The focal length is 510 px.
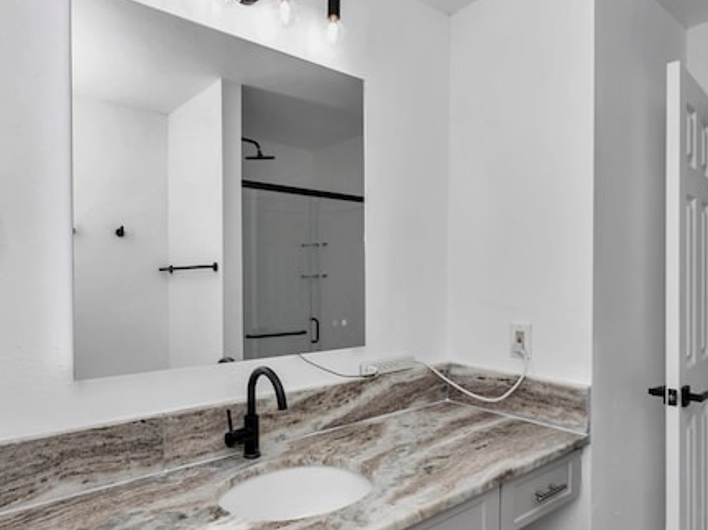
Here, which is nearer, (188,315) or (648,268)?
(188,315)

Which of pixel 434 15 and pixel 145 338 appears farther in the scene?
pixel 434 15

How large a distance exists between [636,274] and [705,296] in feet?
1.30

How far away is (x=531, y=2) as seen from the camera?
73.0 inches

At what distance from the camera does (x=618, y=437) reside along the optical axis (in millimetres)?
1764

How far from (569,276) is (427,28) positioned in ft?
3.58

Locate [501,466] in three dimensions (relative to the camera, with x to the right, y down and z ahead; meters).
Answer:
(0.38, 0.52, 1.30)

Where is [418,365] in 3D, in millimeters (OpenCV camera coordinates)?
(239, 381, 1904)

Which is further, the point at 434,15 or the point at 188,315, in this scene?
the point at 434,15

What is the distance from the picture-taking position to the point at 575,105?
5.60 ft

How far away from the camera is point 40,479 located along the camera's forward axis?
1.05 metres

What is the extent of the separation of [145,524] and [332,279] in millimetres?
931

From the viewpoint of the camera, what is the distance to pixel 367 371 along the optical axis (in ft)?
5.66

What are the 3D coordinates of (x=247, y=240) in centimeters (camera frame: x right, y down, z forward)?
(-32, -7, 149)

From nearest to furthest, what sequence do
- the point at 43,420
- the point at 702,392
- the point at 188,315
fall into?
the point at 43,420 → the point at 188,315 → the point at 702,392

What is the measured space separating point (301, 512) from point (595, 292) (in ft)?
3.72

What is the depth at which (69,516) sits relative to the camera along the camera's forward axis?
100 cm

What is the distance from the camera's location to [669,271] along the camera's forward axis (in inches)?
67.5

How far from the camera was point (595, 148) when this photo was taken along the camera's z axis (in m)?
1.67

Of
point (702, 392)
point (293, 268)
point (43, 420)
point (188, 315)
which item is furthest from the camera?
point (702, 392)

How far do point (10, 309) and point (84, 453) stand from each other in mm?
365

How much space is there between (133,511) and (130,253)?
61 cm

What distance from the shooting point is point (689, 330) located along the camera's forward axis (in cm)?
185
